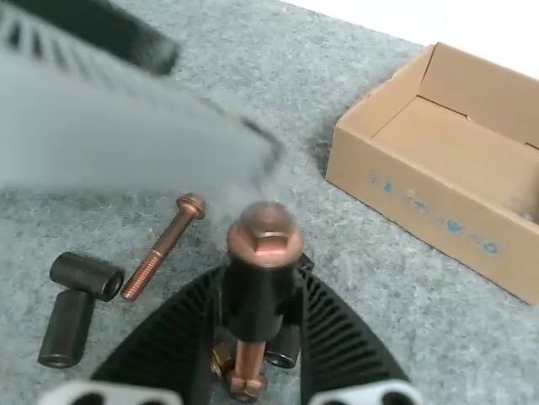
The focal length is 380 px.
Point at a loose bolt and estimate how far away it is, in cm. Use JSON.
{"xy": [163, 245], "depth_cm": 22.6}
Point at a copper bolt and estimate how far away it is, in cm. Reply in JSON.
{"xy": [263, 234], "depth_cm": 9.8}
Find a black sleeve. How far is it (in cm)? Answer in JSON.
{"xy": [259, 295], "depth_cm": 10.4}
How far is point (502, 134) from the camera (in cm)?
32.2
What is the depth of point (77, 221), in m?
0.244
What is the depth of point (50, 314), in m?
0.205
